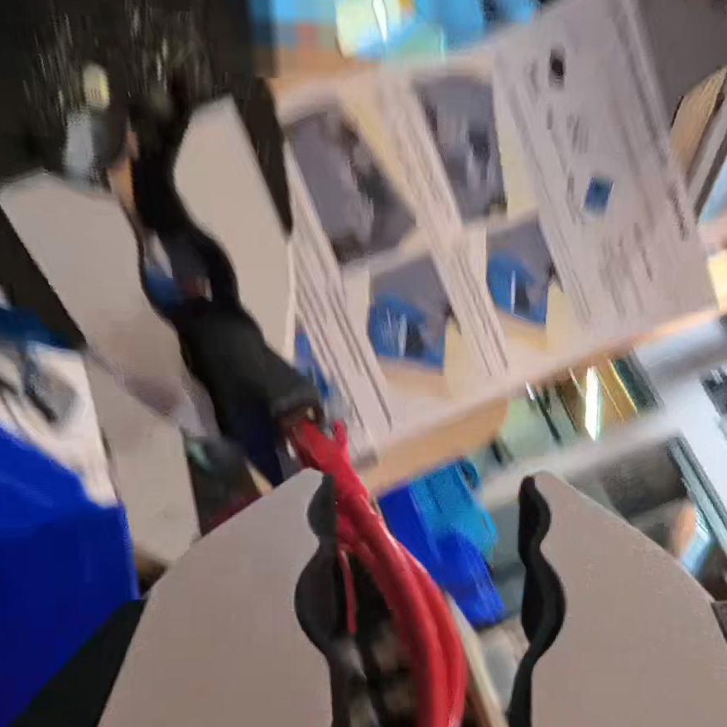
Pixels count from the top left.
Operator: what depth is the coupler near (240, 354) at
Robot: 20.8 centimetres
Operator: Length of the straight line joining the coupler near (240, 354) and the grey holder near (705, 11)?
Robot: 55.6 centimetres
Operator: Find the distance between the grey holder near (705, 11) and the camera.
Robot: 58.6 centimetres
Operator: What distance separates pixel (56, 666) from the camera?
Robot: 36.4 centimetres
